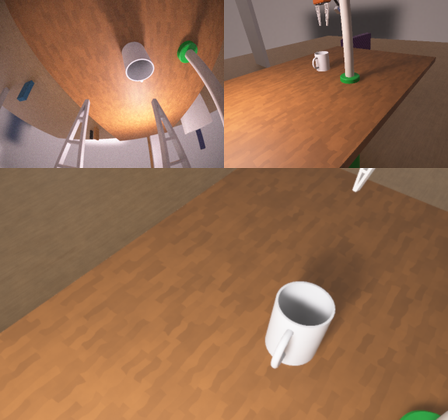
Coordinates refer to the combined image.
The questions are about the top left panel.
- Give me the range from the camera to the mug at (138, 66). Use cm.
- 31.5 centimeters
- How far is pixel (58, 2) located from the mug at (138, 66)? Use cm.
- 30.5 centimeters
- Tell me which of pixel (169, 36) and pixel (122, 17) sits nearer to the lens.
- pixel (122, 17)
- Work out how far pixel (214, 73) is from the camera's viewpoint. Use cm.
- 131.7 centimeters
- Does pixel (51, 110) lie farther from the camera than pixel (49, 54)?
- yes
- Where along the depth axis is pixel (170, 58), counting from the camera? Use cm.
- 32.9 centimeters
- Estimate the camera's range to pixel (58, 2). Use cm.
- 18.1 centimeters
